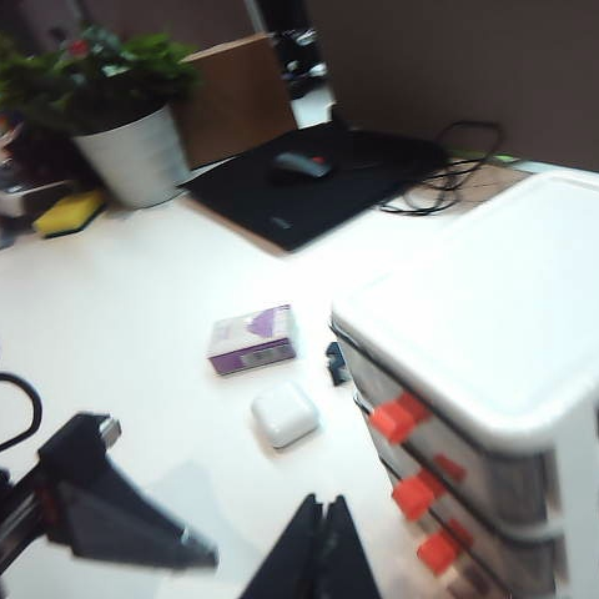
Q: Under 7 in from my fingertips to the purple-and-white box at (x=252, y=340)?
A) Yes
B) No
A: B
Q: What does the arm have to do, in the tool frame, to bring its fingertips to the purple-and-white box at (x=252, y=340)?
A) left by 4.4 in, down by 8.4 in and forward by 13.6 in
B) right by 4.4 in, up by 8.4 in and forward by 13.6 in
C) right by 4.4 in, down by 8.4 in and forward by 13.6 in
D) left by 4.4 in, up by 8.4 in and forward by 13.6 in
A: A
